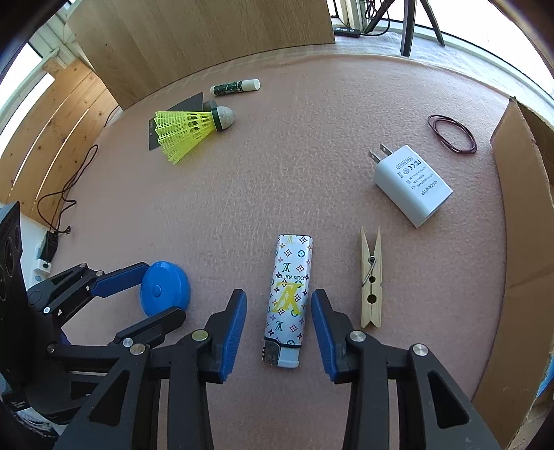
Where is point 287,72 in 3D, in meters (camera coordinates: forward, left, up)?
(0.217, -0.013, 0.223)

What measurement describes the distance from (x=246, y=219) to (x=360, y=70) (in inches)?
9.12

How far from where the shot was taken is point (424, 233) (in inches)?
4.68

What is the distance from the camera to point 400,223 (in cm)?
12.6

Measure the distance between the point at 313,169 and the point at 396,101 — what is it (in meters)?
0.13

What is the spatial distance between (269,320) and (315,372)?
45 millimetres

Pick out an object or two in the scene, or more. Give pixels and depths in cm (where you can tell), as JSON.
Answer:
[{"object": "wooden clothespin", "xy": [371, 277], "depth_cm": 11.2}, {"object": "yellow shuttlecock", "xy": [189, 130], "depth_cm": 17.8}, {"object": "cardboard box", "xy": [523, 194]}, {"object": "patterned lighter", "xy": [290, 298], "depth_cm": 12.0}]

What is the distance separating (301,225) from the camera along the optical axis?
0.14 m

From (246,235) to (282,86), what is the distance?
0.19 metres

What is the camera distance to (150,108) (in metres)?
0.32

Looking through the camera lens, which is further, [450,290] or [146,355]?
[450,290]

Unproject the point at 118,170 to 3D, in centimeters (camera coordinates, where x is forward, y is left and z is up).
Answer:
(25.8, 25.2, 11.3)

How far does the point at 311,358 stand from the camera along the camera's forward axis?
0.12 meters

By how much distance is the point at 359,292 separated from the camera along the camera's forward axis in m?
0.12

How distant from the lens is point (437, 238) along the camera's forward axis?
115 millimetres

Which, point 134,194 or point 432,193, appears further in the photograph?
point 134,194

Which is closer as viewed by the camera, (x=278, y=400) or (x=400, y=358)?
(x=400, y=358)

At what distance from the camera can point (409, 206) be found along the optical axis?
11.3 centimetres
